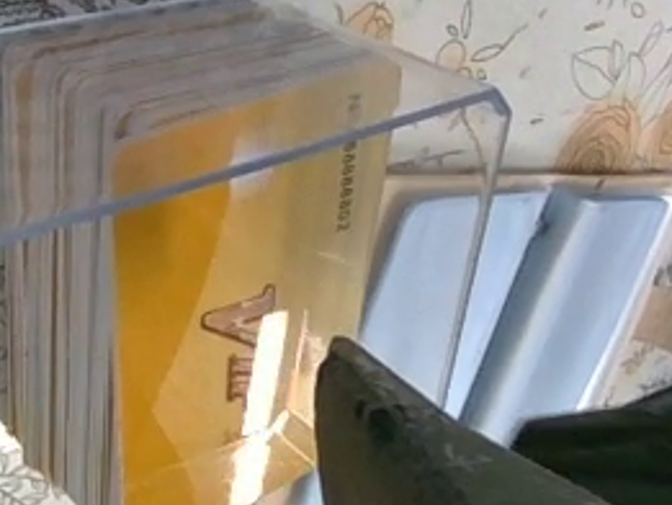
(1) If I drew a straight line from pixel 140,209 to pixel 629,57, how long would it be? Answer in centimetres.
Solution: Somewhere around 20.2 cm.
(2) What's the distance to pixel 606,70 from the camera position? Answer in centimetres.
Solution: About 32.0 cm.
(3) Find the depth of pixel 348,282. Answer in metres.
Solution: Roughly 0.206 m from the viewpoint.
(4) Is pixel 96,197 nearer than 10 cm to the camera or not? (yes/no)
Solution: no
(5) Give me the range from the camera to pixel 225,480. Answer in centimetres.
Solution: Pixel 225,480 sits about 20.6 cm away.
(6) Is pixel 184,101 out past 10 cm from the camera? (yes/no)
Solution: yes
